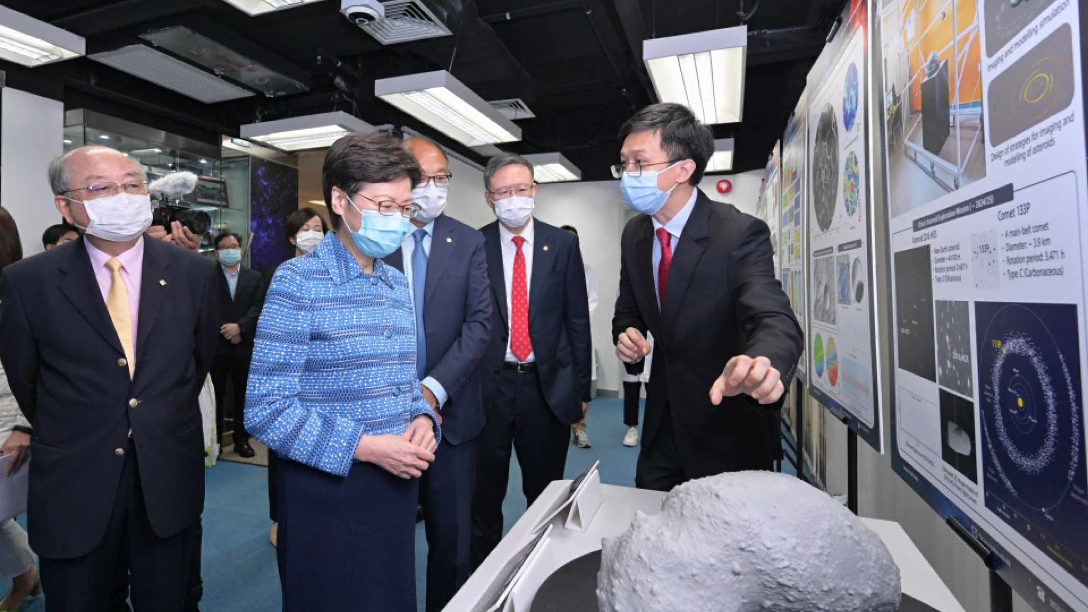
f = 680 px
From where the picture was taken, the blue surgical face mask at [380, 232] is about 1.34 m away.
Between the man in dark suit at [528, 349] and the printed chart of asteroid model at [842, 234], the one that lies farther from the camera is the man in dark suit.
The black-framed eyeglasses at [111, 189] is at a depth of 1.50 m.
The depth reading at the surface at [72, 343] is 1.41 m.
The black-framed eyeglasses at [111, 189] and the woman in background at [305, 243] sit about 1.16 m from each other.
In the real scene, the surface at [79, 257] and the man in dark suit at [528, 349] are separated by 1.12 m, point to point.
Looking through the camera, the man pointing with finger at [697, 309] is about 1.47 m away.
